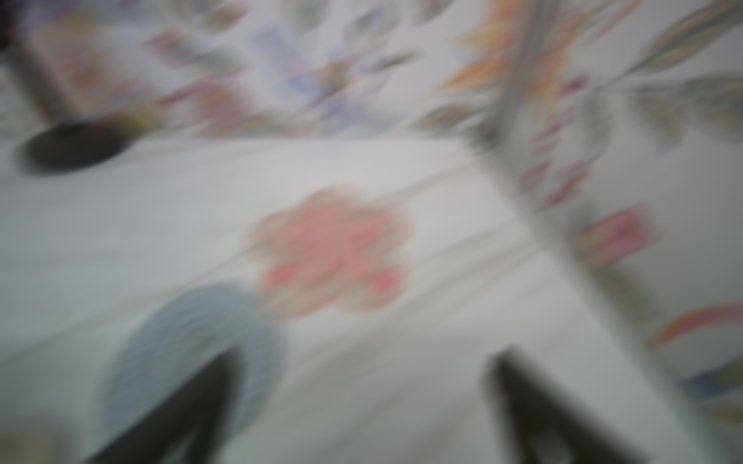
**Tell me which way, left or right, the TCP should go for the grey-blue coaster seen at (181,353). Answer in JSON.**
{"estimate": "left"}

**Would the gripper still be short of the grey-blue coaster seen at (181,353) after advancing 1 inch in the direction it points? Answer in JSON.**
{"estimate": true}

